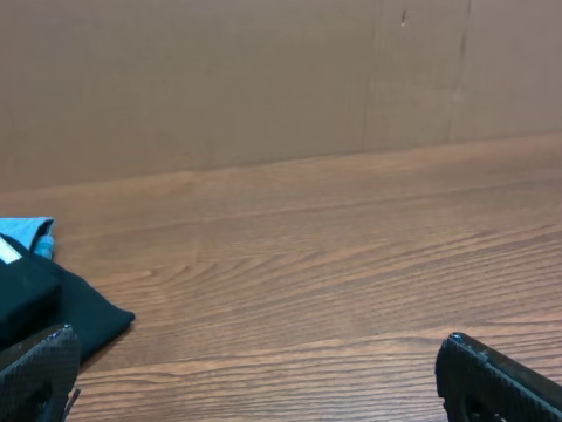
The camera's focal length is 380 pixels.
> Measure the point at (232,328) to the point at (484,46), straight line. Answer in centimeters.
56.2 centimeters
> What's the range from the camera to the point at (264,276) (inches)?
14.8 inches
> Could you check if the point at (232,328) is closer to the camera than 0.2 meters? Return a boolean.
False
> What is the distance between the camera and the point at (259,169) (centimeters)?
60.0 centimeters
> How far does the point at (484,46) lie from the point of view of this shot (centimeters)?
58.8 centimeters
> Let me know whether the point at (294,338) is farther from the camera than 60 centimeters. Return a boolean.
False
